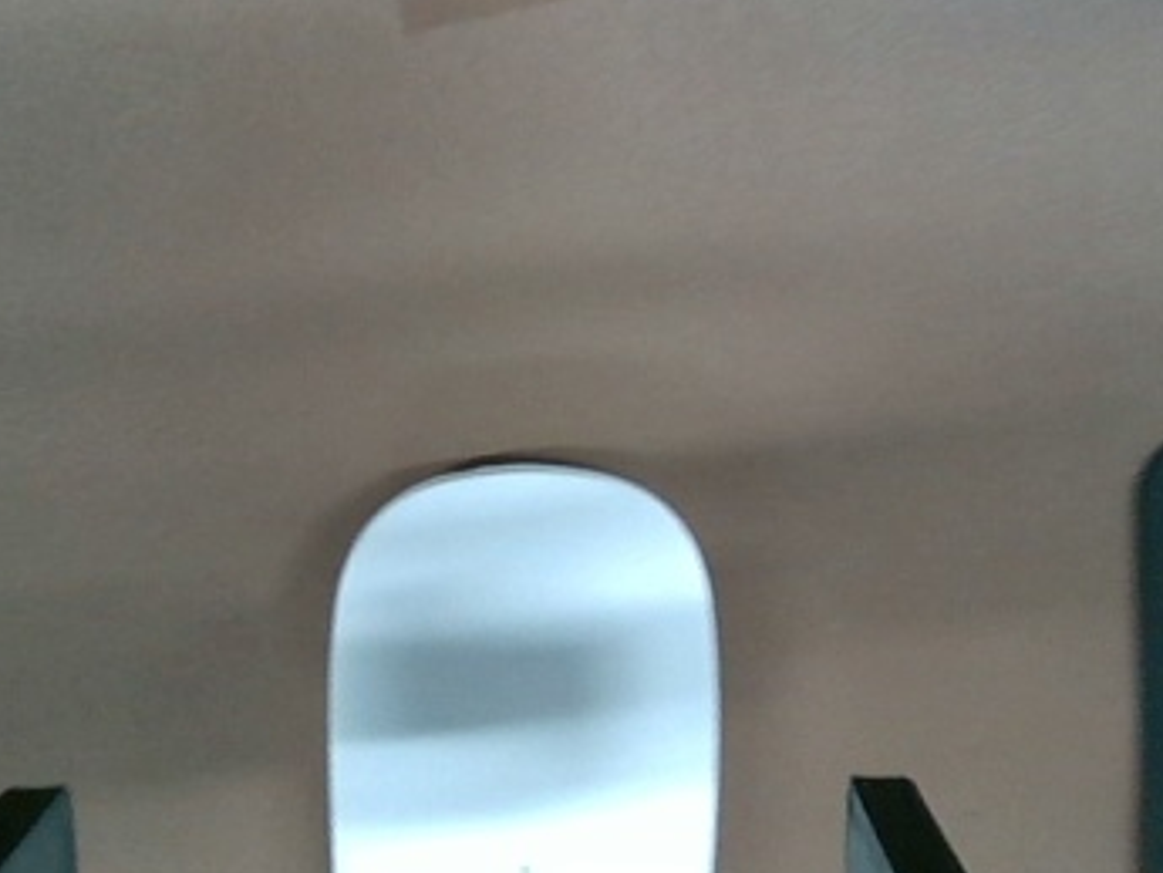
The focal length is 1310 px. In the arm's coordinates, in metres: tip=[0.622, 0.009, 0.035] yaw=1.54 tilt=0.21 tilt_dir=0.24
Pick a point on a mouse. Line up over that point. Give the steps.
Mouse: pixel (527, 621)
Spot straight below the gripper: (467, 661)
Error right in the picture ≈ 0.010 m
Error up in the picture ≈ 0.005 m
Picture right, in the arm's axes = (cos(yaw), sin(yaw)) = (cos(1.54), sin(1.54)) = (0.031, 1.000)
Picture up, in the arm's axes = (-sin(yaw), cos(yaw)) = (-1.000, 0.031)
Move = error right × picture right + error up × picture up = 0.010 × (0.031, 1.000) + 0.005 × (-1.000, 0.031) = (-0.005, 0.010) m
Target = tip + move = (0.622, 0.009) + (-0.005, 0.010) = (0.617, 0.019) m
Length of the move = √((-0.005)² + 0.010²) = 0.011 m
Already lined up (within 0.02 m)? 0.011 < 0.02, so yes
